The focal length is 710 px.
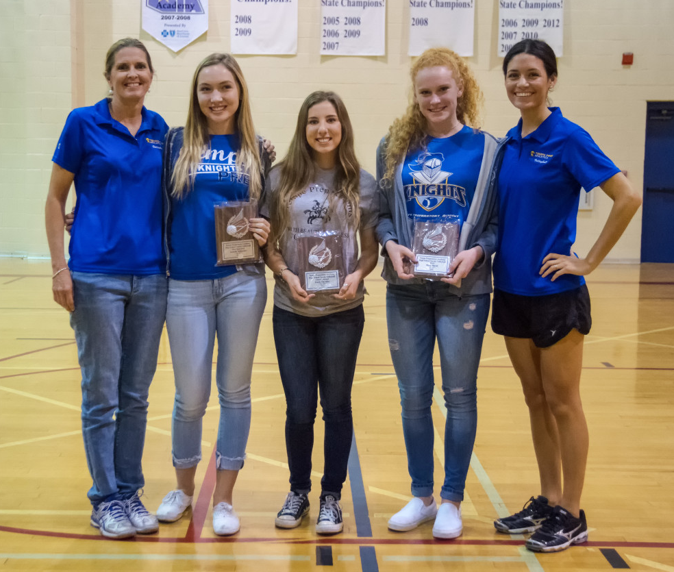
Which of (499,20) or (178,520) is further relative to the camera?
(499,20)

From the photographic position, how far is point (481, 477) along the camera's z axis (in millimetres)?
3047

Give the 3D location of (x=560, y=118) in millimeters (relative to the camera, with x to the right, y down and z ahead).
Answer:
(747, -560, 2364)

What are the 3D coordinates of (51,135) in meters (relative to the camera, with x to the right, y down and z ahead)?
(-3.78, -2.00, 9.42)

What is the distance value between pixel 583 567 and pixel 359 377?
248cm

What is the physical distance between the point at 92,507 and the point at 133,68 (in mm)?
1593

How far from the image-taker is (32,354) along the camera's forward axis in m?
5.08

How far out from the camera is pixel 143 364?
2.52 m

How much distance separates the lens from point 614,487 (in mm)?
2936

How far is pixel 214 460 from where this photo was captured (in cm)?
322

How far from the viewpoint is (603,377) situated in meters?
4.63

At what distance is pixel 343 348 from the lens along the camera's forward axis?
2.47 m

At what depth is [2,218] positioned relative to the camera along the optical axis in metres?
9.61

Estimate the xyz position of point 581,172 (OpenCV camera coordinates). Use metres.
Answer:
(0.78, -0.36, 2.27)

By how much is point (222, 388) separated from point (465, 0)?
26.8ft

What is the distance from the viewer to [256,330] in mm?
2490

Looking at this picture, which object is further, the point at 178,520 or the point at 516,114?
the point at 516,114

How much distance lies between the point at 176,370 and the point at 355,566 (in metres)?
0.89

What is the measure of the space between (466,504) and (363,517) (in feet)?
1.41

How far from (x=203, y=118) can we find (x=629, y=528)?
212 cm

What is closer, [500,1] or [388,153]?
[388,153]
